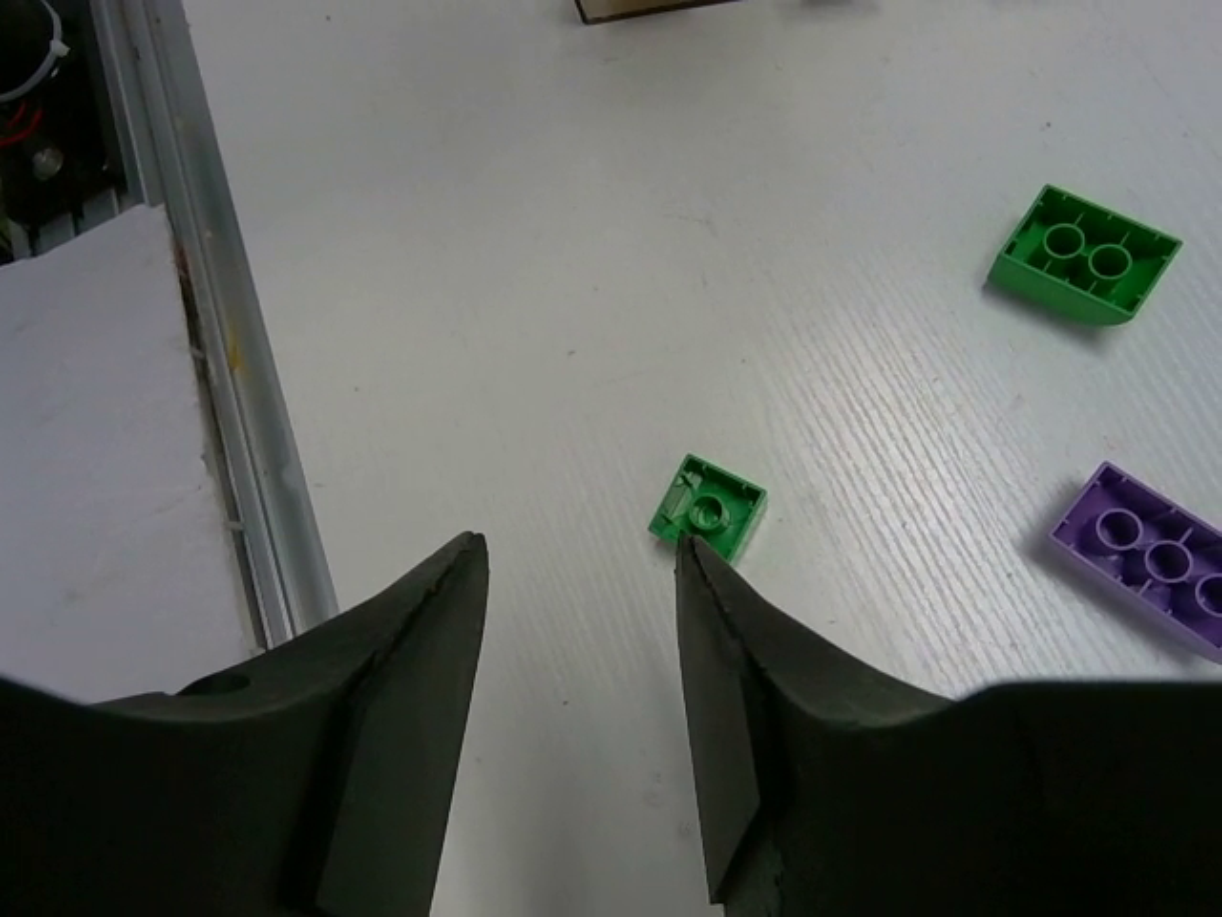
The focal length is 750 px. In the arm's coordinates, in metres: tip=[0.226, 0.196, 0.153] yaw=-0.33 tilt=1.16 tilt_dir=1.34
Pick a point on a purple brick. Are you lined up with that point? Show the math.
Purple brick: pixel (1121, 530)
Spot straight below the gripper: (679, 609)
Error right in the image ≈ 0.147 m
Error up in the image ≈ 0.023 m
Image right, in the arm's axes = (cos(yaw), sin(yaw)) = (cos(-0.33), sin(-0.33)) = (0.946, -0.324)
Image up, in the arm's axes = (-sin(yaw), cos(yaw)) = (0.324, 0.946)
Move = error right × image right + error up × image up = 0.147 × (0.946, -0.324) + 0.023 × (0.324, 0.946) = (0.147, -0.026) m
New position = tip + move = (0.226, 0.196) + (0.147, -0.026) = (0.373, 0.170) m
Distance to move = √(0.147² + (-0.026)²) = 0.149 m
Lined up (within 0.02 m)? 0.149 ≥ 0.02, so no
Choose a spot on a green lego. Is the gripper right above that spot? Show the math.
Green lego: pixel (1075, 258)
Spot straight below the gripper: (679, 609)
Error right in the image ≈ 0.144 m
Error up in the image ≈ 0.116 m
Image right, in the arm's axes = (cos(yaw), sin(yaw)) = (cos(-0.33), sin(-0.33)) = (0.946, -0.324)
Image up, in the arm's axes = (-sin(yaw), cos(yaw)) = (0.324, 0.946)
Move = error right × image right + error up × image up = 0.144 × (0.946, -0.324) + 0.116 × (0.324, 0.946) = (0.174, 0.063) m
New position = tip + move = (0.226, 0.196) + (0.174, 0.063) = (0.400, 0.259) m
Distance to move = √(0.174² + 0.063²) = 0.185 m
Lined up (within 0.02 m)? 0.185 ≥ 0.02, so no
